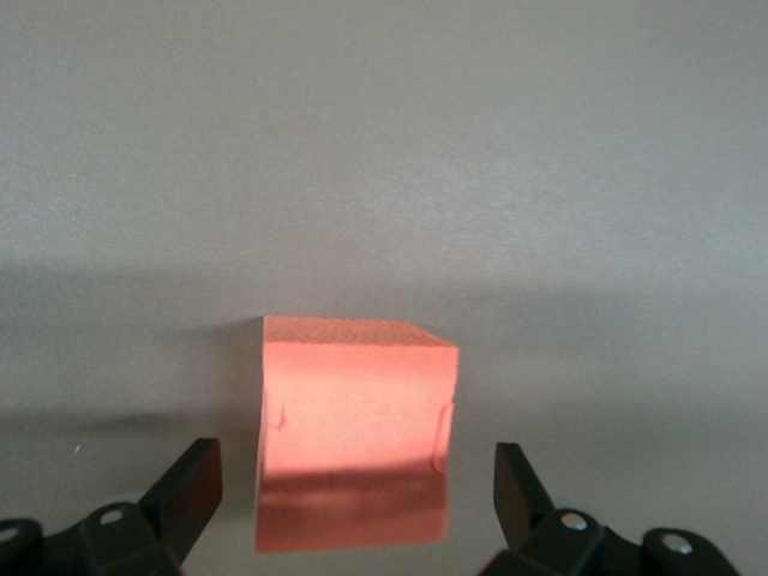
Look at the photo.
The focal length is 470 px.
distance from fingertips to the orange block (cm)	4.6
